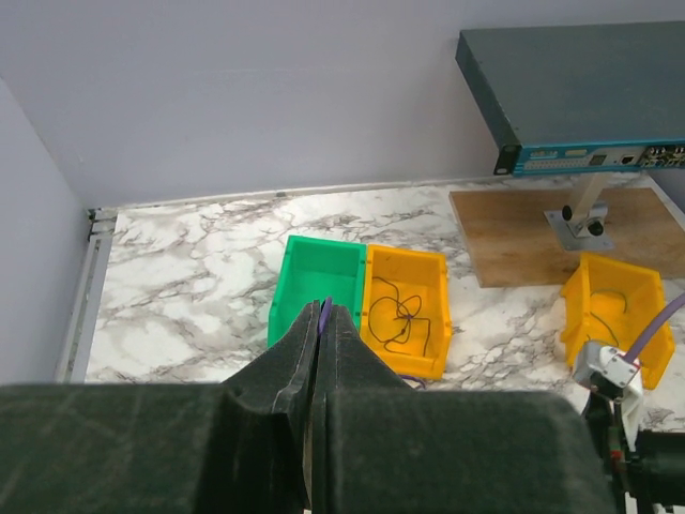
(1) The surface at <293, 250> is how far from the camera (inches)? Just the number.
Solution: 25.2
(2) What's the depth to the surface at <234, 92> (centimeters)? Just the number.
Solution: 65.2
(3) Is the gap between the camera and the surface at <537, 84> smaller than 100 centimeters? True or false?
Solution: True
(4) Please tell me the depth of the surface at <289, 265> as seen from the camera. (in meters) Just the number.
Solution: 0.619
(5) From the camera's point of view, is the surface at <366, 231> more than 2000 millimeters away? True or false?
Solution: False
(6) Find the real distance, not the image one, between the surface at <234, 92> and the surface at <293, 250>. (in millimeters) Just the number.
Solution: 264
